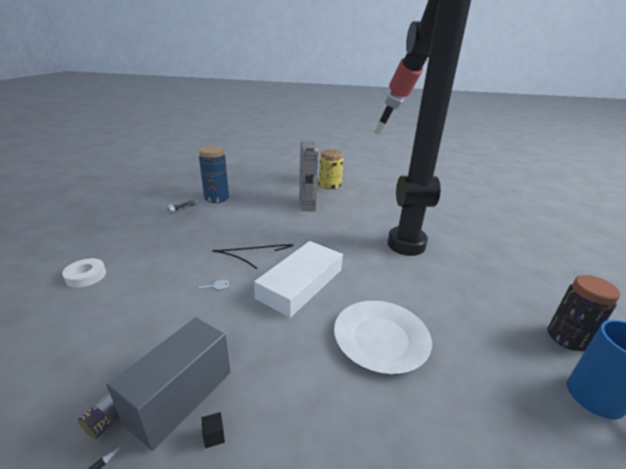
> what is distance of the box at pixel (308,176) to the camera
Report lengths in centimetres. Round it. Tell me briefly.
The box at pixel (308,176) has a depth from the camera of 92 cm.
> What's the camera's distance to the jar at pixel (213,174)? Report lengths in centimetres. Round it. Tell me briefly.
The jar at pixel (213,174) has a depth from the camera of 94 cm.
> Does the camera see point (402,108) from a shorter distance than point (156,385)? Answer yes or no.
No.
